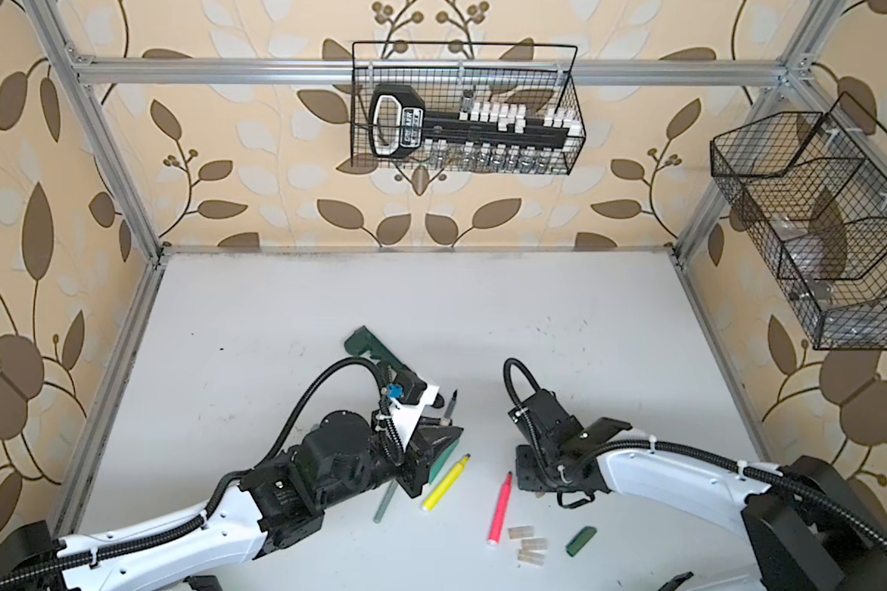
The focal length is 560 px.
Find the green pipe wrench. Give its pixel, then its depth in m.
(361, 342), 1.053 m
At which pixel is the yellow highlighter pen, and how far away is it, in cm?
(449, 482), 89.2 cm
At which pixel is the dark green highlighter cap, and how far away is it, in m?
(580, 540), 0.834 m
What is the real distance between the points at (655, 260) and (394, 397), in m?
0.847
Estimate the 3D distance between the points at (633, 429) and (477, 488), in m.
0.322
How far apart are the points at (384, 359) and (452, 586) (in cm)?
39.7
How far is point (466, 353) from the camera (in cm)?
105.4
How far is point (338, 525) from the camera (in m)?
0.859
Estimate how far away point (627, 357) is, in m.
1.069
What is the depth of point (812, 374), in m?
0.897
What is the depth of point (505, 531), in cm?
85.2
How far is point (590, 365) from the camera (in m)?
1.042
